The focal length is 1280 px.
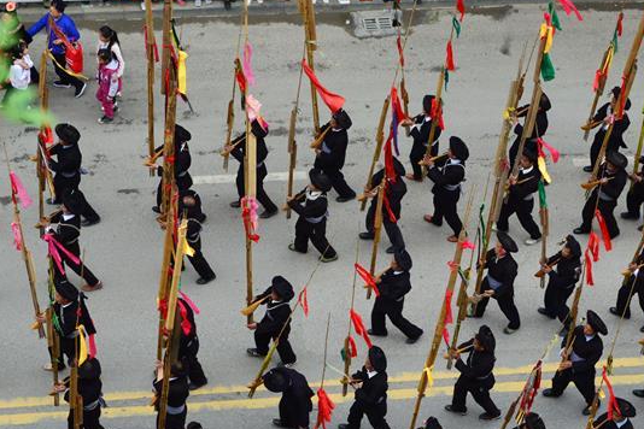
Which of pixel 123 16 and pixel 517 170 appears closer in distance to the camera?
pixel 517 170

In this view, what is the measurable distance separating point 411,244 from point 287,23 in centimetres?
469

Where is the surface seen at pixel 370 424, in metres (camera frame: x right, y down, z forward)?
(0.43, 1.86, 11.22)

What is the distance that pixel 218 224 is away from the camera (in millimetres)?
13638

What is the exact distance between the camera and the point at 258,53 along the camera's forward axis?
16.4m

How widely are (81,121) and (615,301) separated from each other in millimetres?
6481

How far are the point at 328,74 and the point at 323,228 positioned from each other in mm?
3682

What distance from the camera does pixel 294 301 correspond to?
12.6m

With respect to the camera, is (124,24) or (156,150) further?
(124,24)

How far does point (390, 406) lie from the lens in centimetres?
1154

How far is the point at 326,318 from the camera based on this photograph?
40.9 feet

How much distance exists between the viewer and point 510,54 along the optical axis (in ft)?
54.6

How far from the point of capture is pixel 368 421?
37.0 ft

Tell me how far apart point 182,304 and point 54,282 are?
135 cm

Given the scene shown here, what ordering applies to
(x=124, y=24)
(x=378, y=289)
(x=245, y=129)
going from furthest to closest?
(x=124, y=24)
(x=245, y=129)
(x=378, y=289)

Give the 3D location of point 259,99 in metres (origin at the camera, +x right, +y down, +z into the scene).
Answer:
(-0.75, -1.39, 15.57)

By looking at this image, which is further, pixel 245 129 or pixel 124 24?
pixel 124 24

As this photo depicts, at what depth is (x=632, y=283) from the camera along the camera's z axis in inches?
477

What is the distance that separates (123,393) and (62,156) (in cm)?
271

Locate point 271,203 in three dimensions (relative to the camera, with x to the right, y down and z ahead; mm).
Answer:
(-535, -122, 13735)

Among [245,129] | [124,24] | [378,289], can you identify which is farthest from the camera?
[124,24]

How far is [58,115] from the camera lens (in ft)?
49.5

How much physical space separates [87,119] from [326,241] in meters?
3.63
